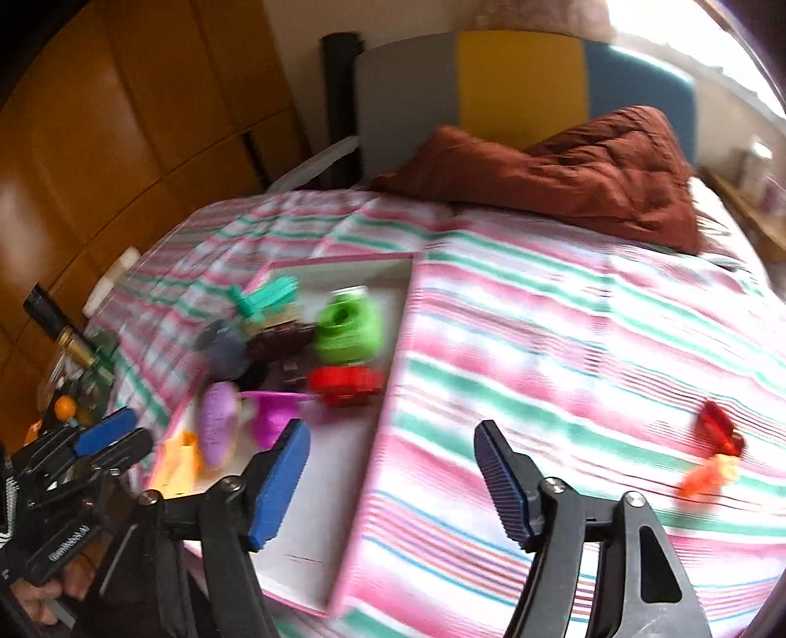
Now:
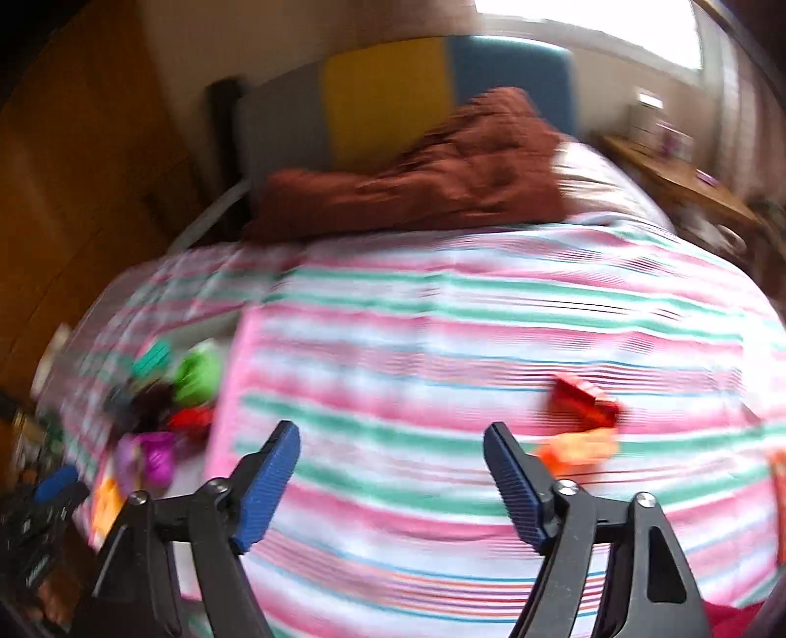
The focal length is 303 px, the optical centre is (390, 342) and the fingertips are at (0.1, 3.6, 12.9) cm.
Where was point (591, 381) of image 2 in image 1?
[726, 414]
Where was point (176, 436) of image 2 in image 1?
[303, 396]
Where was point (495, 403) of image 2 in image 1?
[660, 416]
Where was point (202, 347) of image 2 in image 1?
[353, 293]
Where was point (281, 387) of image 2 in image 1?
[461, 360]
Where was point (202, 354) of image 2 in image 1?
[357, 301]
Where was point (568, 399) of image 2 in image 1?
[715, 426]
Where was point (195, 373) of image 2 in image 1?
[354, 322]
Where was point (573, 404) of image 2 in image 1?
[718, 431]
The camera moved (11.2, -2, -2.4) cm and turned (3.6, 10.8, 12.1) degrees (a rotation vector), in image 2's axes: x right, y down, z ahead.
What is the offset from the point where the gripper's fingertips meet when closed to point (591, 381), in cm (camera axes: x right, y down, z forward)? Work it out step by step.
Match in image 1: (726, 414)
Lens distortion: too large to triangulate
Depth ≈ 21.8 cm
Right of the camera ≈ 17.3 cm
Down from the camera ≈ 3.4 cm
From the fingertips = (right, down, depth) − fingertips = (17.3, 3.4, 21.8) − (0.1, 3.6, 12.9) = (17.2, -0.2, 8.9) cm
Between the fingers? no
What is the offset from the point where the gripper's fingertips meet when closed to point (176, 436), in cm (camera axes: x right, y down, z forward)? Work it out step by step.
Match in image 1: (303, 396)
Lens distortion: too large to triangulate
Depth ≈ 21.7 cm
Right of the camera ≈ -19.7 cm
Down from the camera ≈ 8.7 cm
From the fingertips = (right, down, depth) − fingertips = (-19.7, 8.7, 21.7) − (0.1, 3.6, 12.9) = (-19.8, 5.1, 8.8) cm
Between the fingers? no
